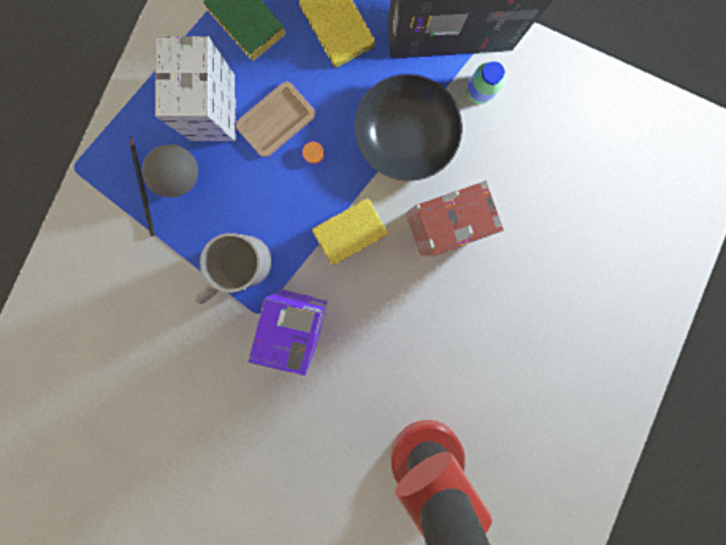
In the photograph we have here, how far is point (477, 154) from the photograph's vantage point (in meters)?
0.976

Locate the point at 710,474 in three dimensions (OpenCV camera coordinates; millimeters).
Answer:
(917, 530, 1746)

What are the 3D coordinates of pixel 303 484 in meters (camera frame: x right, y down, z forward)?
(-0.082, 0.298, 0.989)

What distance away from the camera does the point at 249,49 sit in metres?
0.929

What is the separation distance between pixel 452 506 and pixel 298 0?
0.712 meters

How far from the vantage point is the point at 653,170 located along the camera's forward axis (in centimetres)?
98.0

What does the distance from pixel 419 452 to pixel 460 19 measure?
1.866 feet

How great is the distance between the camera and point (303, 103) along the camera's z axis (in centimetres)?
95.9

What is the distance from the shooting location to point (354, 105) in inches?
38.19

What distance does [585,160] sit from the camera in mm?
978

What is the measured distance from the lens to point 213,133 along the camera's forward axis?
0.907 m

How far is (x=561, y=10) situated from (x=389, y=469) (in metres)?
1.304

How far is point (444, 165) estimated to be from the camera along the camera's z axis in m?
0.935
